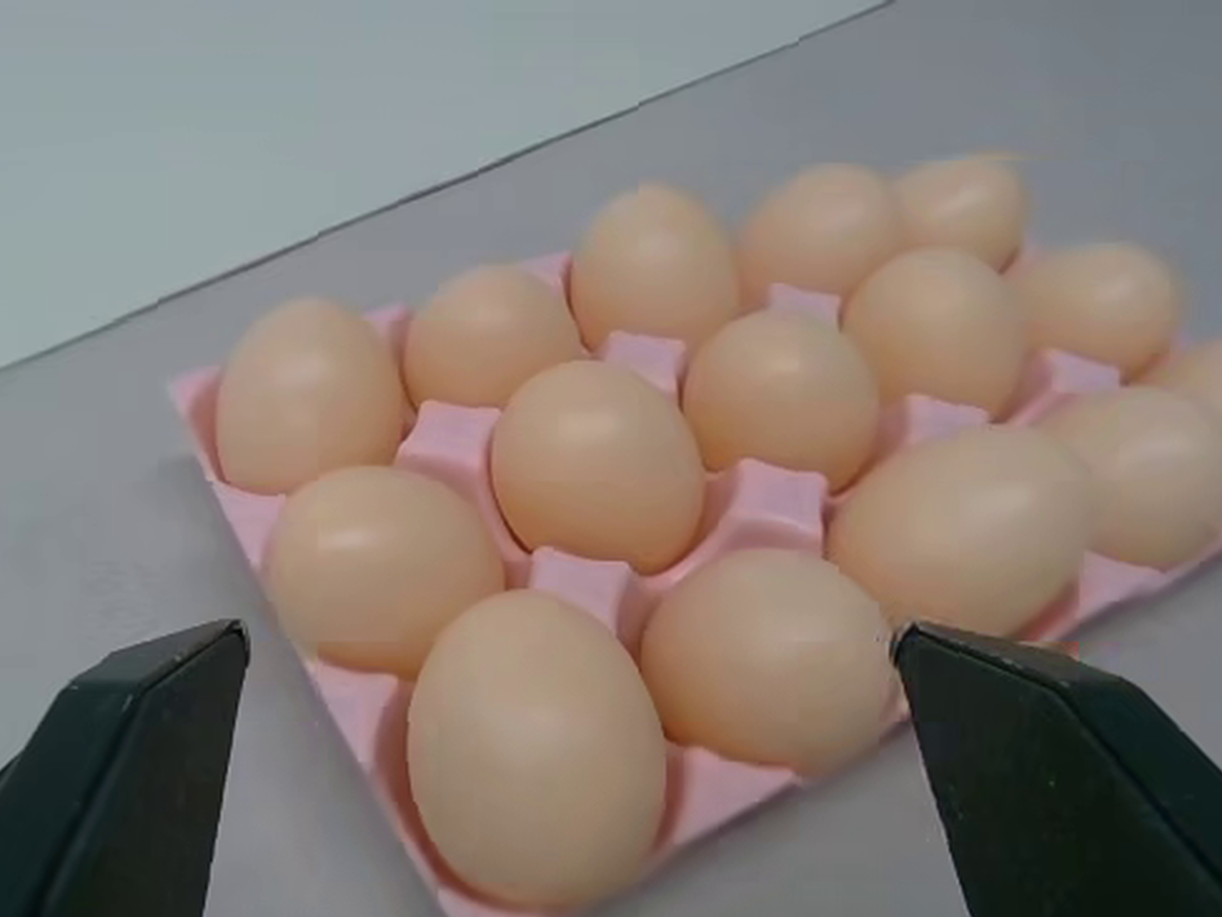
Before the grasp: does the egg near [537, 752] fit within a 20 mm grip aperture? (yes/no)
no
